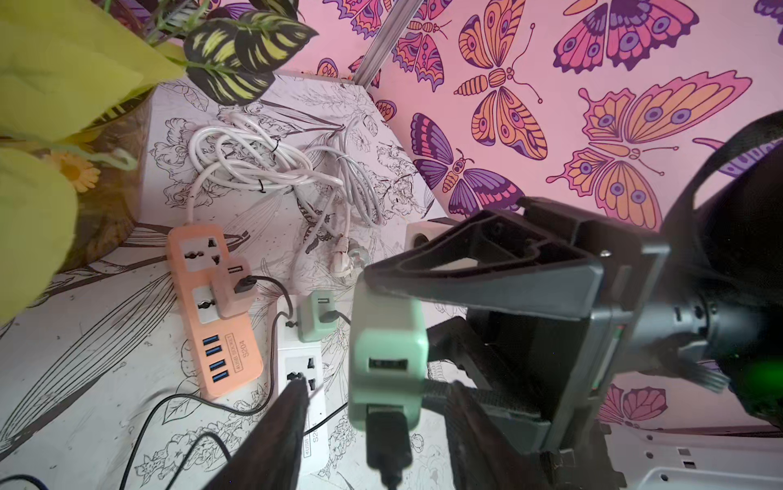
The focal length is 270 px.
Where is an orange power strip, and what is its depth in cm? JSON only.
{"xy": [226, 354], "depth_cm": 25.4}
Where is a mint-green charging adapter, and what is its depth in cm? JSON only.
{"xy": [390, 344], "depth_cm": 8.4}
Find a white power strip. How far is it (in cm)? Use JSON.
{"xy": [297, 358], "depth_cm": 28.8}
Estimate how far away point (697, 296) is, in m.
0.127
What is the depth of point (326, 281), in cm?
38.9
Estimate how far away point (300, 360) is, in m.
0.288
